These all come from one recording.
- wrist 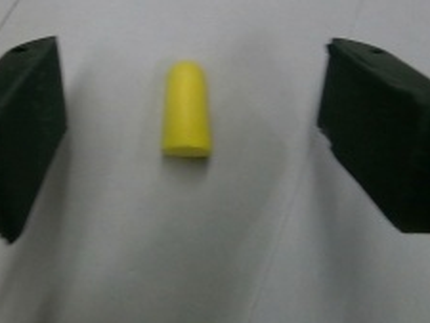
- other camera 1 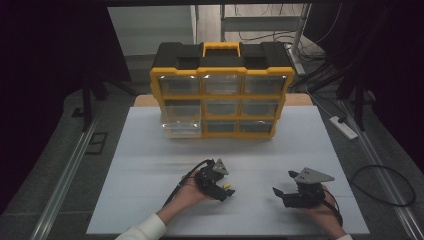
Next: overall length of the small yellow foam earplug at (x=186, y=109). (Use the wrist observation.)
2.5 cm
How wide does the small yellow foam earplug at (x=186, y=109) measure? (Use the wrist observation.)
1.2 cm
